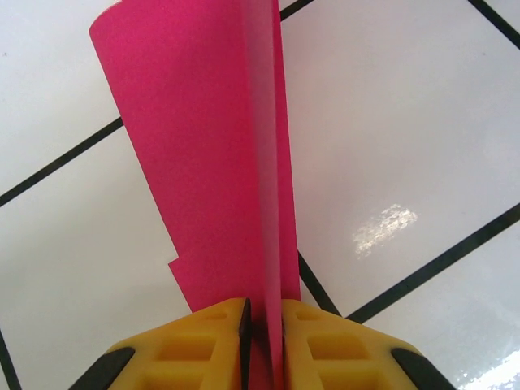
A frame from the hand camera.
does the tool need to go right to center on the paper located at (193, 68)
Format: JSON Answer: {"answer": false}
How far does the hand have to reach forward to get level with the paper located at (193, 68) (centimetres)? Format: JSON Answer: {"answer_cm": 5.5}
